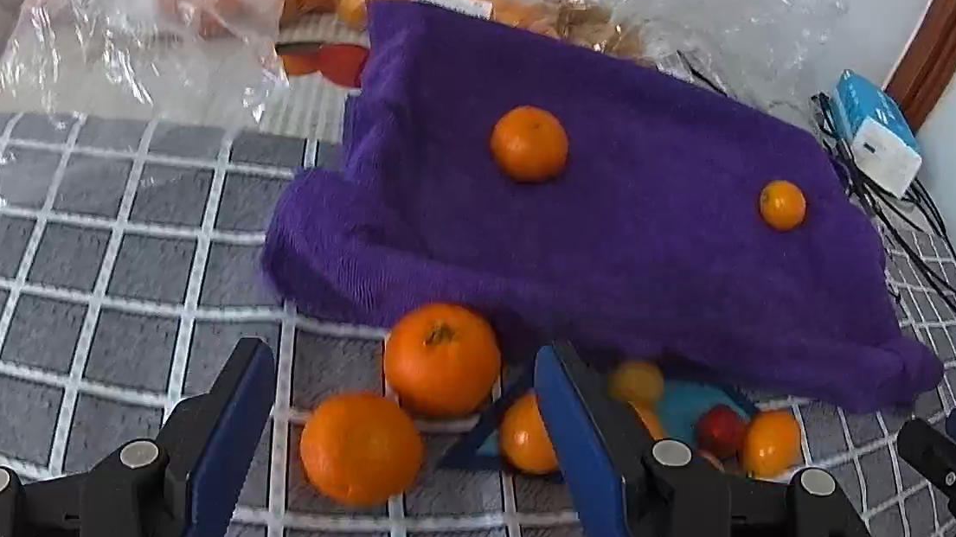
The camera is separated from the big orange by 173 millimetres.
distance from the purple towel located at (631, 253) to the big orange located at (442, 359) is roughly 135 millimetres
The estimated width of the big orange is 42 millimetres.
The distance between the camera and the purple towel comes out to 256 millimetres.
